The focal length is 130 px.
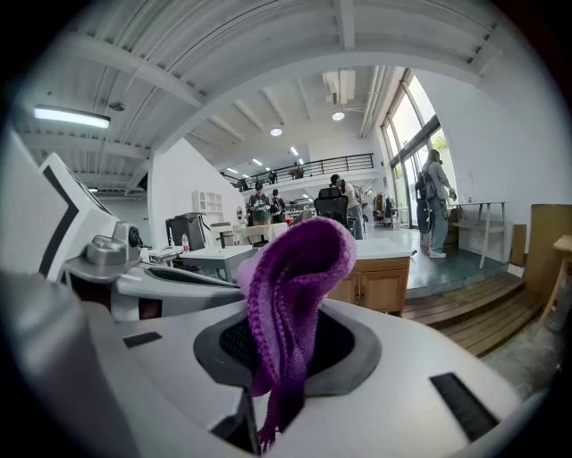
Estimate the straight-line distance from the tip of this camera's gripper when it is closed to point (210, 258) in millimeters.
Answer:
1157

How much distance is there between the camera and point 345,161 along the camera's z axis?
18.597ft

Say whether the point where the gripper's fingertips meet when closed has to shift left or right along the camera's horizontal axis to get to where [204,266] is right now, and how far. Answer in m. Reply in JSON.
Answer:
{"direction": "left", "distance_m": 0.762}

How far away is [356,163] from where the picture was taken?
18.164ft

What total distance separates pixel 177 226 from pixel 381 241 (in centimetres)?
306.2

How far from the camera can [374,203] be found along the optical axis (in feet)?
15.958

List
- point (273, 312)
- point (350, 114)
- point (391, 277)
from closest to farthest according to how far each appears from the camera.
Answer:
point (273, 312)
point (391, 277)
point (350, 114)

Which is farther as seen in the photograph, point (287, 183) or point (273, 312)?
point (287, 183)

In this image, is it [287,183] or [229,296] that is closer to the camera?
[229,296]

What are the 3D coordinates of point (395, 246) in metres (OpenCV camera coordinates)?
(0.675, 0.097, 0.727)

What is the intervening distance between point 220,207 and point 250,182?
3253mm

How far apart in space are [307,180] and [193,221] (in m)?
5.291

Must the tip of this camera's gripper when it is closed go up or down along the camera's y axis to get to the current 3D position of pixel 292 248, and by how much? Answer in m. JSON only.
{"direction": "up", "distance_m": 0.043}

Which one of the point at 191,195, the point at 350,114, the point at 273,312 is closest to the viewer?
the point at 273,312

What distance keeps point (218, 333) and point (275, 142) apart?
23.992ft

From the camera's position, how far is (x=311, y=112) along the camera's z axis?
14.874 feet

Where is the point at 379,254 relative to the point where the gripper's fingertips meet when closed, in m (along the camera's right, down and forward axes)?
(0.497, 0.074, 0.544)

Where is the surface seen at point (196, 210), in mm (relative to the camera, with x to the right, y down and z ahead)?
(-2653, -583, 3395)

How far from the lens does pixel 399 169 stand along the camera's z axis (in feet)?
12.270

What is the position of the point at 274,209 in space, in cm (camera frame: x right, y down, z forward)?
(-40.5, -60.3, 378.0)

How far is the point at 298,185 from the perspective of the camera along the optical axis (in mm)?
6327

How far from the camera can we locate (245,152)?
6.178 metres

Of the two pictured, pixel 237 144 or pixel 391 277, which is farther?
pixel 237 144

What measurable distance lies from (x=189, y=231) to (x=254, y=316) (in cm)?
273.3

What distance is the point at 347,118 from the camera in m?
4.736

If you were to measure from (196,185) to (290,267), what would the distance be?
4.507m

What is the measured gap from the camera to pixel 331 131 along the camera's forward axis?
5446 millimetres
